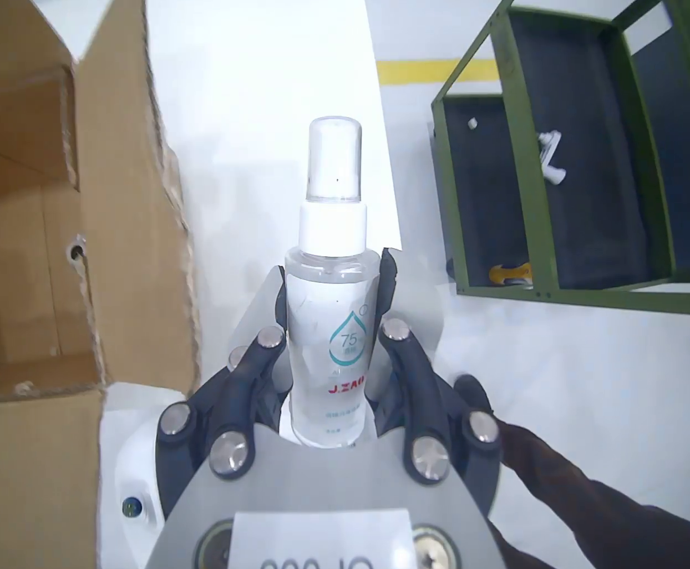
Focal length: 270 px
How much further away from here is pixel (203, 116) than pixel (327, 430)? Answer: Around 19.4 cm, I think.
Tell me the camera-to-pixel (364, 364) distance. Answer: The depth is 11.6 cm.
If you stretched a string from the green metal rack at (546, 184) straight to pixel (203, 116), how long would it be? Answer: Looks like 68.7 cm.
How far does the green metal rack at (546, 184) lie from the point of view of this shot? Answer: It's about 58.1 cm away.
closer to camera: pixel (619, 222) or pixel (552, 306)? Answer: Pixel (619, 222) is the nearer one.
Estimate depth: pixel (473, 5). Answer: The depth is 103.0 cm.
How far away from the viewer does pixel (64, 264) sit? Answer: Pixel (64, 264) sits about 30.1 cm away.
